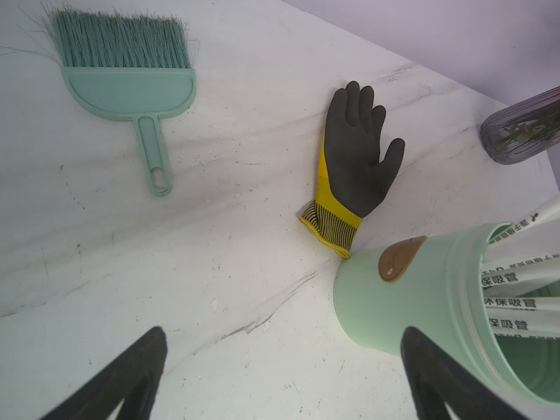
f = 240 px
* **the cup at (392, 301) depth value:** 203 millimeters.
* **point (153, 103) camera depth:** 249 millimeters.
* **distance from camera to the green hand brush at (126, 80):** 243 millimeters.
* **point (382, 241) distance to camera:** 315 millimeters.
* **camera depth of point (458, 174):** 412 millimeters.
